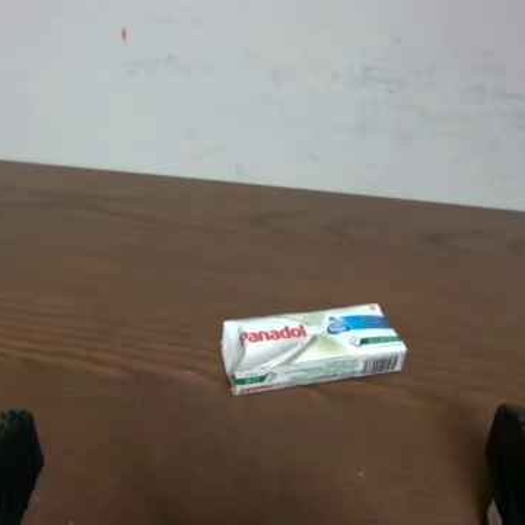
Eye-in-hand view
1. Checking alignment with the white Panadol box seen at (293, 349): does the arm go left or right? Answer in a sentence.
Aligning the TCP with the white Panadol box seen at (293, 349) requires a shift to the right.
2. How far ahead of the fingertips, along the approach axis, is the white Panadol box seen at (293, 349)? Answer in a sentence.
Depth-wise, along the approach, the white Panadol box seen at (293, 349) lies in front of the fingers by 189 millimetres.
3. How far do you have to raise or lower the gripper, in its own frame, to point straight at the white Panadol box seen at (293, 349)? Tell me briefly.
Move the gripper 119 millimetres down.
